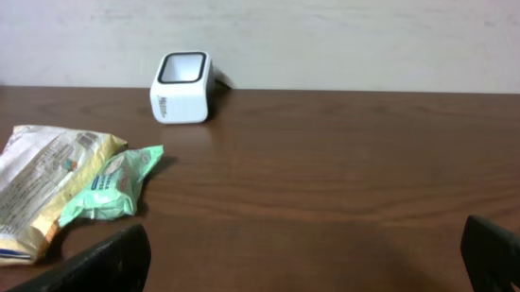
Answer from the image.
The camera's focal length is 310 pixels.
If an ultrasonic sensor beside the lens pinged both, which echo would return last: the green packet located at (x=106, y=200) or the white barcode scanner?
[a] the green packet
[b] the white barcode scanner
[b]
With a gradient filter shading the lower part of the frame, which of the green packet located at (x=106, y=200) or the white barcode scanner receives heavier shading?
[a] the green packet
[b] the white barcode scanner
[a]
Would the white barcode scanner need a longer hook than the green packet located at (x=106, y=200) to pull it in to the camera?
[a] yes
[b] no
[a]
